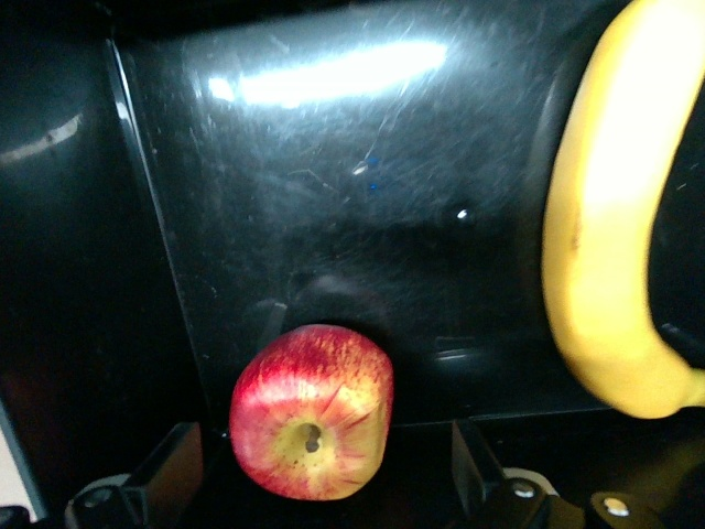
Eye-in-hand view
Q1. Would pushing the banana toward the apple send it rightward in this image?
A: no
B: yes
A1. A

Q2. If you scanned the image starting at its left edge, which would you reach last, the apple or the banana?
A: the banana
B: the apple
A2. A

